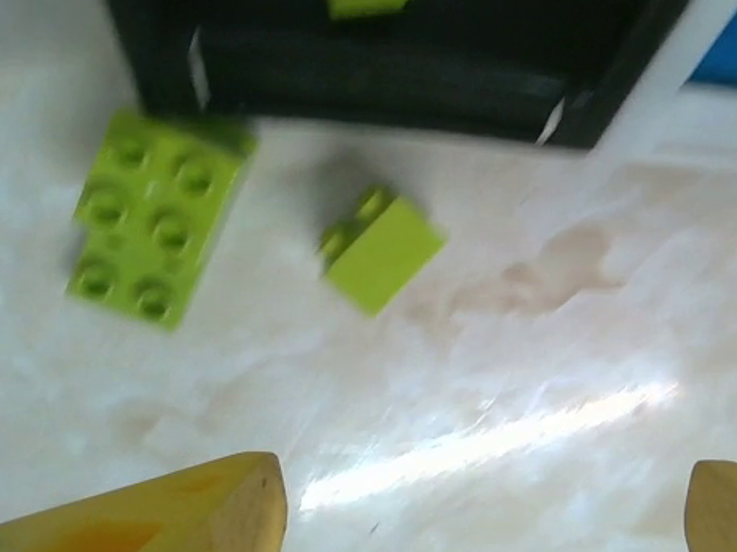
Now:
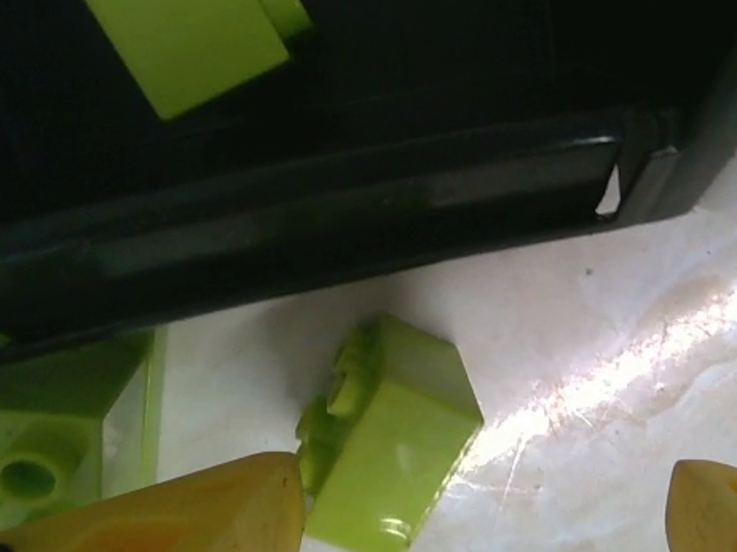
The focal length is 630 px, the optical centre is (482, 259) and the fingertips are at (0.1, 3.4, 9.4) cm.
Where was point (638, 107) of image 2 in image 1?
[570, 75]
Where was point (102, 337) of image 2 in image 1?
[249, 112]
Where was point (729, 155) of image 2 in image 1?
[612, 113]
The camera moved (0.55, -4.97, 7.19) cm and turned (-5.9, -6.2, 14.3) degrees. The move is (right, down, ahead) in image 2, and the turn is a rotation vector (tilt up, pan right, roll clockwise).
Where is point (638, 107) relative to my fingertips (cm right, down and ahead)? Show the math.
Match in image 1: (570, 75)
Lens distortion: small
With the camera's turn undone = (570, 75) rotated by (5.9, 6.2, -14.3) degrees = (585, -27)
Parallax in y = -27 - 107 = -134 px
Pixels from centre = -27 - 259 = -286 px
Depth = (focal length * move down - pixels from centre * move ahead) / parallax = (630 * (-4.97) - (-286) * 7.19) / (-134) = (-3131.1 - (-2056.34)) / (-134) = -1074.76 / (-134) = 8.0 cm
Right of the camera = (x - centre x) * depth / focal length = (638 - 482) * 8.0 / 630 = 2.0 cm
Down from the camera = (y - centre y) * depth / focal length = (107 - 259) * 8.0 / 630 = -1.9 cm
Offset = (right, down, depth) - fingertips = (2.0, -1.9, 8.0) - (0.1, 3.4, 9.4) = (1.9, -5.3, -1.4) cm
If I closed now, would that point be between the fingertips? no
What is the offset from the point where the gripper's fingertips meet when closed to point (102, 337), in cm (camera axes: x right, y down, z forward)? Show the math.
Match in image 1: (249, 112)
Lens distortion: small
With the camera's turn undone = (249, 112) rotated by (5.9, 6.2, -14.3) degrees = (282, 103)
Parallax in y = 103 - 337 = -234 px
Pixels from centre = 103 - 259 = -156 px
Depth = (focal length * move down - pixels from centre * move ahead) / parallax = (630 * (-4.97) - (-156) * 7.19) / (-234) = (-3131.1 - (-1121.64)) / (-234) = -2009.46 / (-234) = 8.6 cm
Right of the camera = (x - centre x) * depth / focal length = (102 - 482) * 8.6 / 630 = -5.2 cm
Down from the camera = (y - centre y) * depth / focal length = (337 - 259) * 8.6 / 630 = 1.1 cm
Offset = (right, down, depth) - fingertips = (-5.2, 1.1, 8.6) - (0.1, 3.4, 9.4) = (-5.3, -2.3, -0.8) cm
If I closed now, would that point be between the fingertips? no
